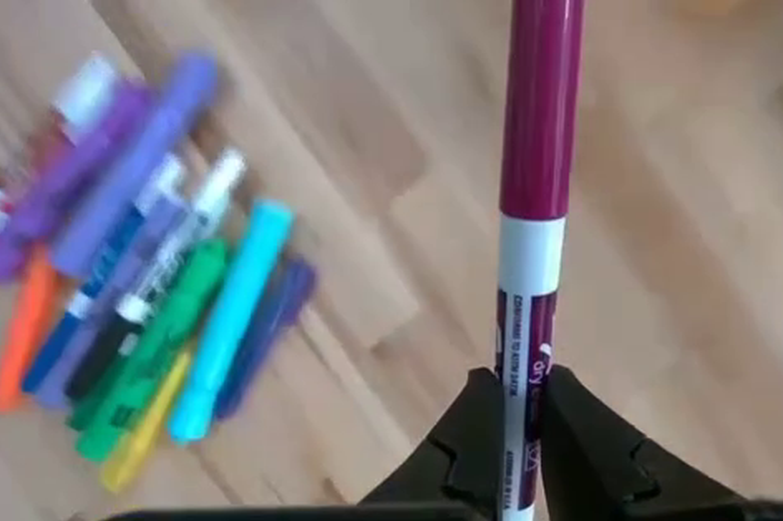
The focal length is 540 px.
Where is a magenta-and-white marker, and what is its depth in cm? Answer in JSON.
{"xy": [546, 27], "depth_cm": 7.8}
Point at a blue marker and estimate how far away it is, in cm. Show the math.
Position in the image: (166, 180)
Opposite edges: (21, 387), (179, 159)
Apparent size = √((179 − 21)² + (387 − 159)²) = 277 px
True size ≈ 13.4 cm
Distance = focal length × true size / apparent size = 540 × 13.4 / 277 = 26.1 cm
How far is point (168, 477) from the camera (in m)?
0.269
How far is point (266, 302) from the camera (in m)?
0.257
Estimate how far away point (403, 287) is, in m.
0.254
